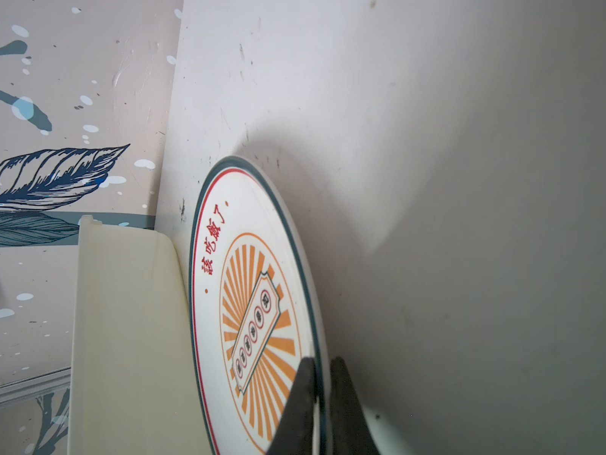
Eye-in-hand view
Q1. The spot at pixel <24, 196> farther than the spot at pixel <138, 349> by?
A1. 17.0 centimetres

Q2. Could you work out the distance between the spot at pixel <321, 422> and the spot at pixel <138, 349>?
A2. 22.3 centimetres

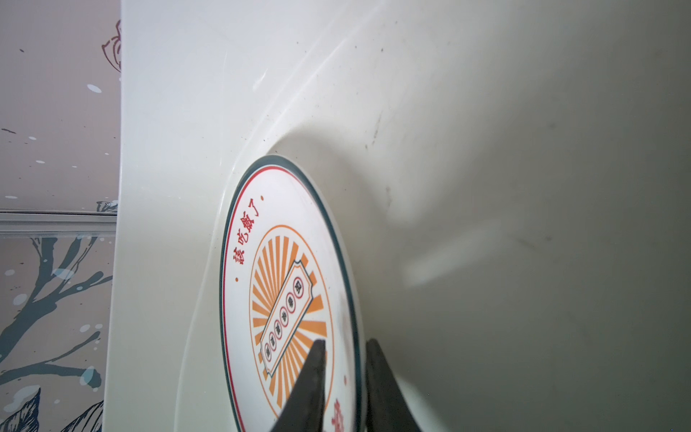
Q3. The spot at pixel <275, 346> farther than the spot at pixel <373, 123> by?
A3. 5.3 centimetres

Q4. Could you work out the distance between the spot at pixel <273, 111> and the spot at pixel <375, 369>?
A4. 14.1 centimetres

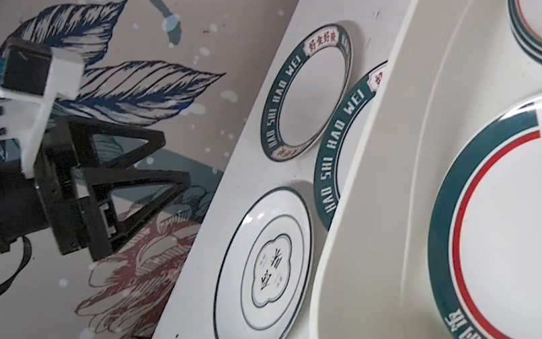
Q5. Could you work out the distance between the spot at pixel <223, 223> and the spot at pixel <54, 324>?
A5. 28.0 centimetres

